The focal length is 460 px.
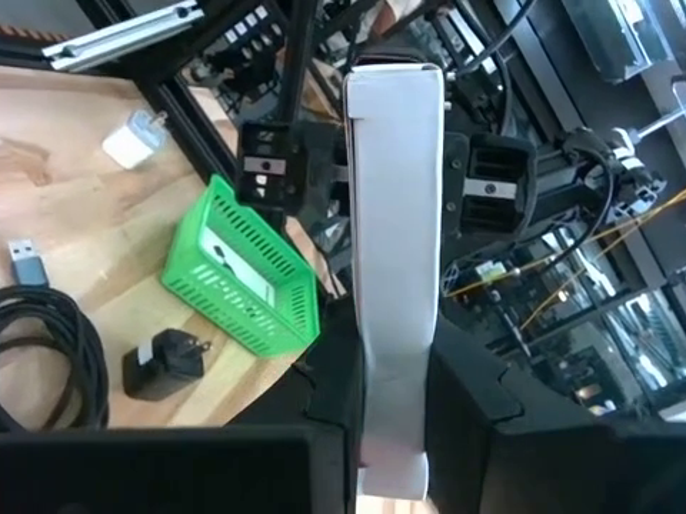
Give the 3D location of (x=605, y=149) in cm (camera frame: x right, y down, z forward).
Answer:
(26.4, -10.8, 46.0)

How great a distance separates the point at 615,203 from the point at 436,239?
0.485 meters

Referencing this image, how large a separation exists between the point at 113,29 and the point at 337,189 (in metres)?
0.294

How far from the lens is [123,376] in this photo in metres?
0.295

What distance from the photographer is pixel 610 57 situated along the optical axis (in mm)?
3514

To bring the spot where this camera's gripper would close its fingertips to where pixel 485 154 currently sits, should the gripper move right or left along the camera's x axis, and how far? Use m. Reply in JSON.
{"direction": "right", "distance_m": 0.076}

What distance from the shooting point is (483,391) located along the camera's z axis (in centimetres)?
6.6

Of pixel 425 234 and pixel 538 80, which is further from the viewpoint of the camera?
pixel 538 80

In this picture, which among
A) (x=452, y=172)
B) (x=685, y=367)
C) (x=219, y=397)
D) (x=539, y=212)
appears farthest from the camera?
(x=685, y=367)

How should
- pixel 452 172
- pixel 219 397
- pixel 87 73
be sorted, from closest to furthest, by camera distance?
pixel 452 172 < pixel 219 397 < pixel 87 73

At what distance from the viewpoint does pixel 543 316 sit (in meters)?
4.209

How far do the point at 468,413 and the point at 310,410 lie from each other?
22 millimetres

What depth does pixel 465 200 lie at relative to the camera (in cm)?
29.5

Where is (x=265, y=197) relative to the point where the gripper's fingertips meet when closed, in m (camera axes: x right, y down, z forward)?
(-0.064, -0.057, 0.199)

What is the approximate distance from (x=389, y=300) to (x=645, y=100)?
4572mm

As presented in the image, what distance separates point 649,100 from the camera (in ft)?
12.184

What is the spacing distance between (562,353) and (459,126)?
4.327 m

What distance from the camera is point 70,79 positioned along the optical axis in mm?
407

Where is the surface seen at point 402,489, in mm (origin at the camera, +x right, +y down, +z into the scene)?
(12, 47, 95)

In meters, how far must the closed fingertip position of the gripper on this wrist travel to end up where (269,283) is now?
0.393

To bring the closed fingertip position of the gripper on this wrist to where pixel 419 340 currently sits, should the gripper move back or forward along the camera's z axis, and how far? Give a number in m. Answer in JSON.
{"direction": "back", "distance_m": 0.024}

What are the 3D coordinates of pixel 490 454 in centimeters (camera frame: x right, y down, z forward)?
(1.8, 2.5, 5.8)

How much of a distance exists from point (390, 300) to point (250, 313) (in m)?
0.320

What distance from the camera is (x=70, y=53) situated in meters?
0.408

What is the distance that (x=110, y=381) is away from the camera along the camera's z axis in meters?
0.286

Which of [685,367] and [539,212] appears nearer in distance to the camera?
[539,212]

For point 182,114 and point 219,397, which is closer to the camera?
point 219,397
